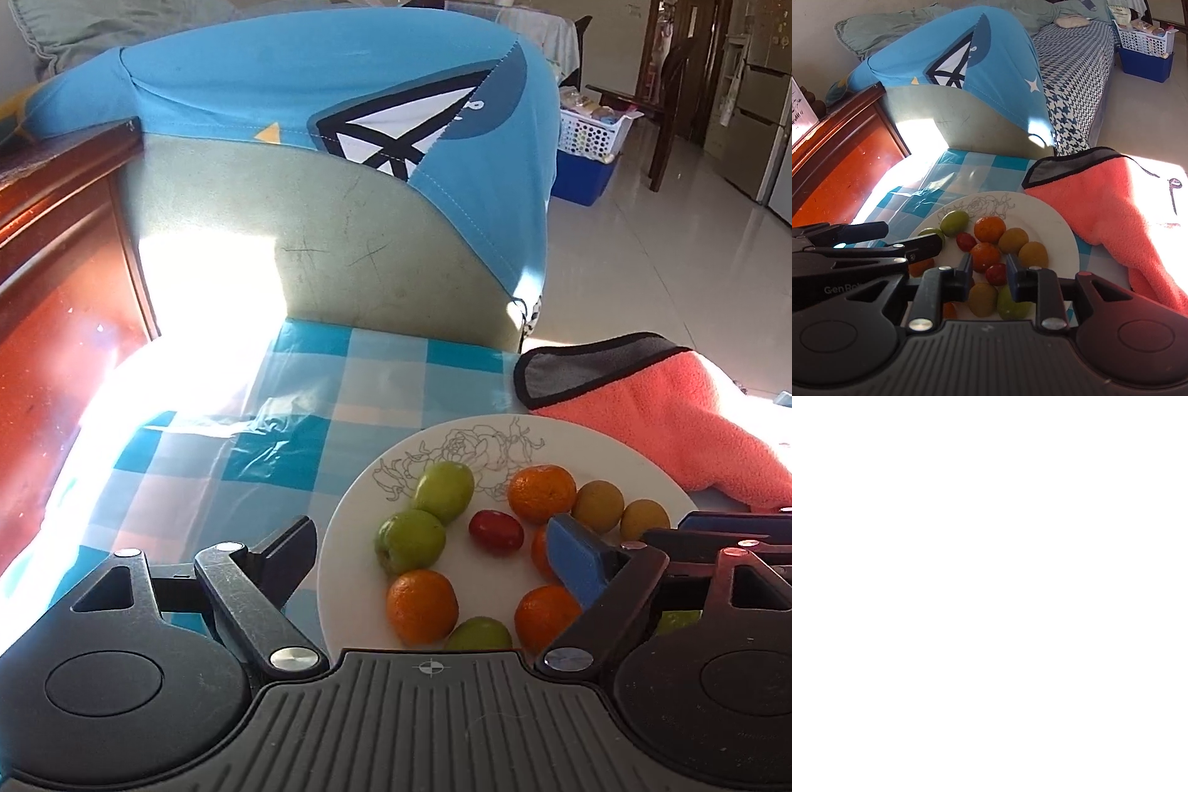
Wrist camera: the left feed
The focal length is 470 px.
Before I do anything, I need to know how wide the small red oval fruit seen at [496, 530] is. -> Measured across, the small red oval fruit seen at [496, 530] comes to 0.028 meters.
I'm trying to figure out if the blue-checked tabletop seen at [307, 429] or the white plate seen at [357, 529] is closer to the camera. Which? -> Depth-wise, of the blue-checked tabletop seen at [307, 429] and the white plate seen at [357, 529], the nearer is the white plate.
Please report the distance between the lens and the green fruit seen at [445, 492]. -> Relative to the camera, the green fruit seen at [445, 492] sits at a depth of 0.224 meters.
